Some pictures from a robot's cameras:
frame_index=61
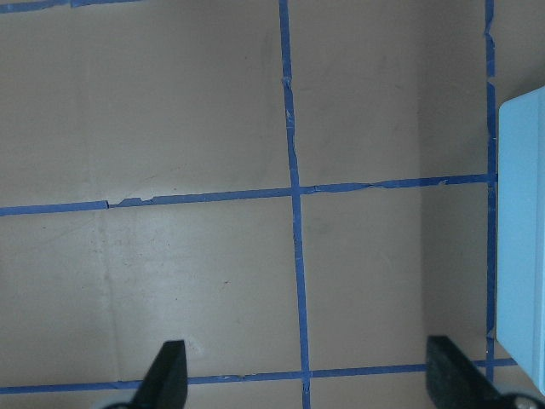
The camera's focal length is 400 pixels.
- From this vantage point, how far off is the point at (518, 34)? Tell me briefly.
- 0.456 meters.
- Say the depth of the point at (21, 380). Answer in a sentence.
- I'd estimate 0.524 meters.
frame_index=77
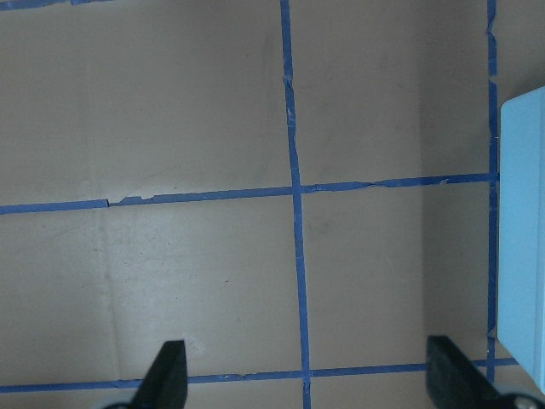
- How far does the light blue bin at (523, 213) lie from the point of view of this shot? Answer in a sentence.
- I'd estimate 0.432 meters.
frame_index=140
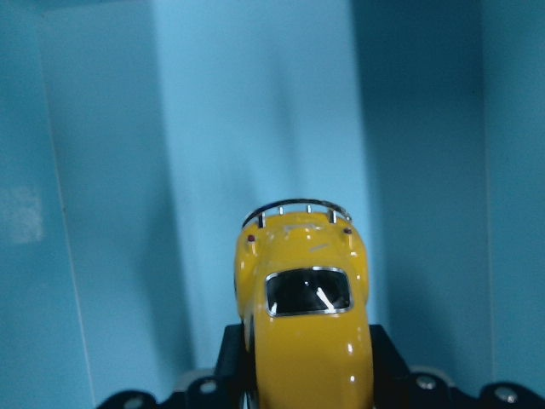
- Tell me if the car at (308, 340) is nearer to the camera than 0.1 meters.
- nope
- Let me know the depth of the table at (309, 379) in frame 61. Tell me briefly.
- 0.519 meters from the camera.
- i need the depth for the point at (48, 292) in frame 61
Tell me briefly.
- About 0.506 meters from the camera.
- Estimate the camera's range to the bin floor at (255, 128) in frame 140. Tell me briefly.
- Estimated at 0.203 meters.
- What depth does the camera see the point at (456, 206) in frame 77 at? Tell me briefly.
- Around 0.483 meters.
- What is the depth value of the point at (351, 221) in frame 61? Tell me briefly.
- 0.488 meters.
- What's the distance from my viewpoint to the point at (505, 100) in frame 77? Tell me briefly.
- Around 0.465 meters.
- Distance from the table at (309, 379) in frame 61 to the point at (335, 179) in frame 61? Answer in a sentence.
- That's roughly 0.263 meters.
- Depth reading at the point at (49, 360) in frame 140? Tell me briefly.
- Around 0.190 meters.
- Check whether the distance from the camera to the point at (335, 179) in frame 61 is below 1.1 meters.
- yep
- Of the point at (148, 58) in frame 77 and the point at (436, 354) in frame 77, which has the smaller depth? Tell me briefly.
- Should be the point at (436, 354) in frame 77.
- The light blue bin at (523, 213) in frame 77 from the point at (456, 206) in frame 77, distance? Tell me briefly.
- Looks like 0.072 meters.
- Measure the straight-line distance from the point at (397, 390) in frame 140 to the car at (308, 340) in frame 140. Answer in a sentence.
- They're about 0.030 meters apart.
